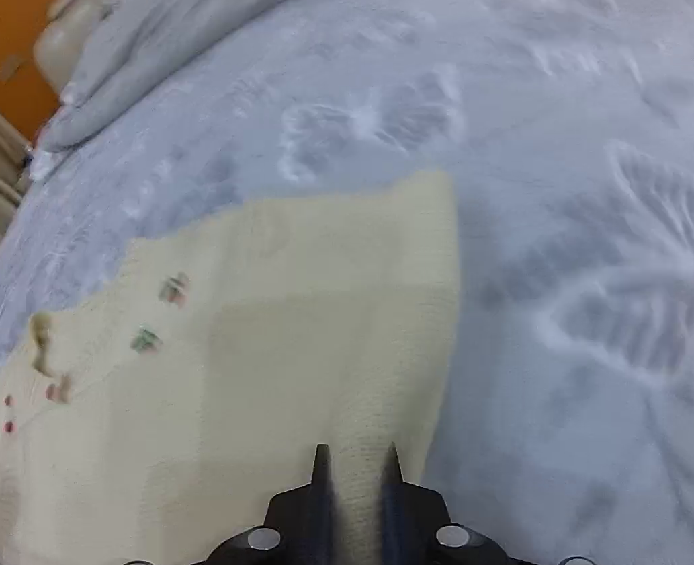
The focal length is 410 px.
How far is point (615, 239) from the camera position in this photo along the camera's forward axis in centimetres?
14.2

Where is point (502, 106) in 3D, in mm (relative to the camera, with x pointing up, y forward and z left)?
(105, 216, -88)

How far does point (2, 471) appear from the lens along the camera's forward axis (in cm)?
23.3

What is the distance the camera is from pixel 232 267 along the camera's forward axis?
0.217 m

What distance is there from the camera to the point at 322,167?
248 millimetres

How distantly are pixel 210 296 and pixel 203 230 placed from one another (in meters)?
0.060

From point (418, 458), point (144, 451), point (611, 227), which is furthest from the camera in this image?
point (144, 451)

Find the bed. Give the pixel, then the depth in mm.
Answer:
[652,239], 135 mm

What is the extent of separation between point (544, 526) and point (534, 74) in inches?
9.84

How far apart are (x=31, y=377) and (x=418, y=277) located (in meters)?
0.326

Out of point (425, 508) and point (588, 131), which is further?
point (588, 131)

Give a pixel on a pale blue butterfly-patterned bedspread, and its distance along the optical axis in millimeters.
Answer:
[652, 321], 118 millimeters

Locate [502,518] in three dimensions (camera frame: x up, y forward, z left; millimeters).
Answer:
(-70, 106, -48)

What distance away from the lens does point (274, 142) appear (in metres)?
0.298

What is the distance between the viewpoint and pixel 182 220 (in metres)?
0.292

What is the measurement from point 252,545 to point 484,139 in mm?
208

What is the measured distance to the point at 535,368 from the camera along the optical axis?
0.129 metres

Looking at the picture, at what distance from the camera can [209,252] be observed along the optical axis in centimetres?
23.5

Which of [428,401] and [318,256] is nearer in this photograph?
[428,401]
